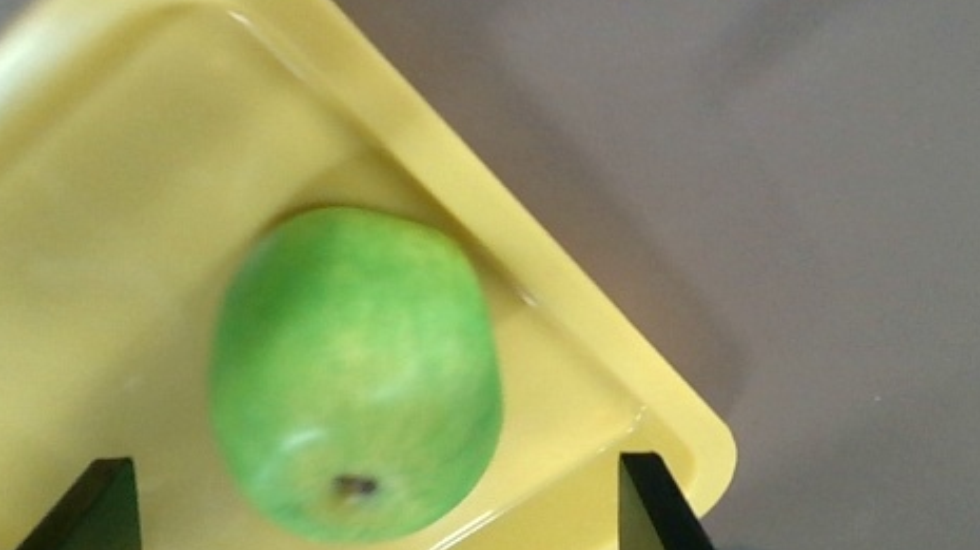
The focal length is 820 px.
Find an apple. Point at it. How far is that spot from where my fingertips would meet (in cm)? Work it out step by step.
Where the fingertips would meet: pixel (379, 470), depth ~ 16.4 cm
Apple: pixel (357, 371), depth ~ 18.7 cm
Ahead = object depth - fingertip depth = 18.7 - 16.4 = 2.3 cm
Right of the fingertips ~ -0.7 cm
Down from the fingertips ~ -1.4 cm
Distance = sqrt(ahead**2 + right**2 + down**2) = sqrt(2.3**2 + (-0.7)**2 + (-1.4)**2) = 2.8 cm
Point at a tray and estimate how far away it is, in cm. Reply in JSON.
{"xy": [7, 108], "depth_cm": 18.1}
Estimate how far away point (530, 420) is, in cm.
29.1
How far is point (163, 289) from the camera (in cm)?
24.1
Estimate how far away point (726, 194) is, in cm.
25.3
